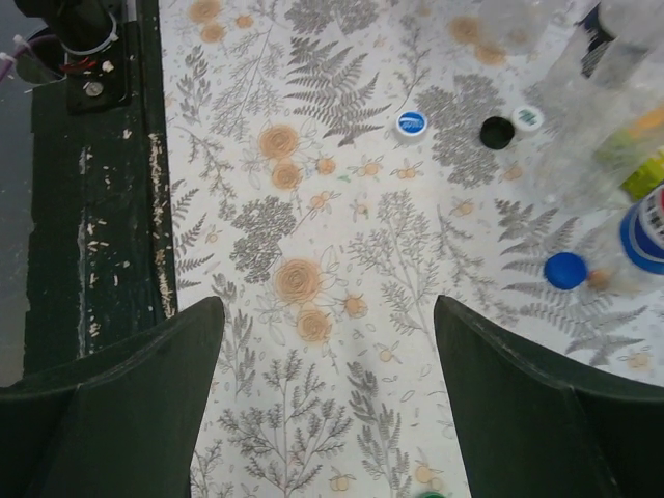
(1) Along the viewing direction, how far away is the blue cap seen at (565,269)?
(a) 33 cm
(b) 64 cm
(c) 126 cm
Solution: a
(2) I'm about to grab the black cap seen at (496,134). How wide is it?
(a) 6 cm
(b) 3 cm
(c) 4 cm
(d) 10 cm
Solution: b
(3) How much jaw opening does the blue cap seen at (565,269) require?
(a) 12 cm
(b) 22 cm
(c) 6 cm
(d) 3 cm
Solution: d
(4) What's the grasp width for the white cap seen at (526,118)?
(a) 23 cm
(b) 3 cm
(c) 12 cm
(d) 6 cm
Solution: b
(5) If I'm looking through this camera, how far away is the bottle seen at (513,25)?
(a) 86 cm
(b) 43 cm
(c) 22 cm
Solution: b
